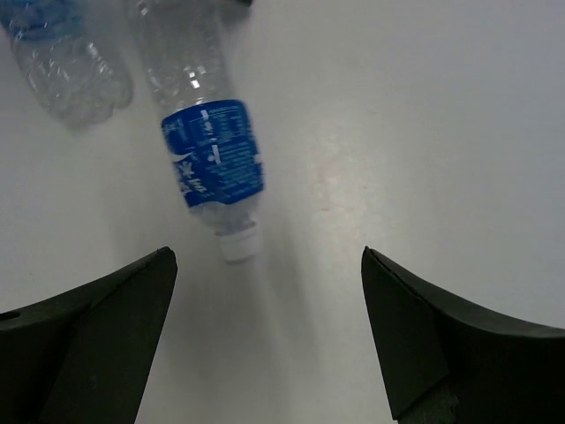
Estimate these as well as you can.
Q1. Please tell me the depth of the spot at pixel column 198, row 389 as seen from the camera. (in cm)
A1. approximately 29.4 centimeters

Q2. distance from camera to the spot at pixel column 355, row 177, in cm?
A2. approximately 29.2 centimeters

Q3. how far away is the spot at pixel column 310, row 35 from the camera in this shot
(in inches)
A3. approximately 11.5 inches

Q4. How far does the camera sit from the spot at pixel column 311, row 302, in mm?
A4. approximately 293 millimeters

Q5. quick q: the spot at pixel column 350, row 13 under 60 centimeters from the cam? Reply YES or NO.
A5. YES

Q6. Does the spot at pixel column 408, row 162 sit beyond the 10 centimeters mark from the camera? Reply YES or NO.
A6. YES

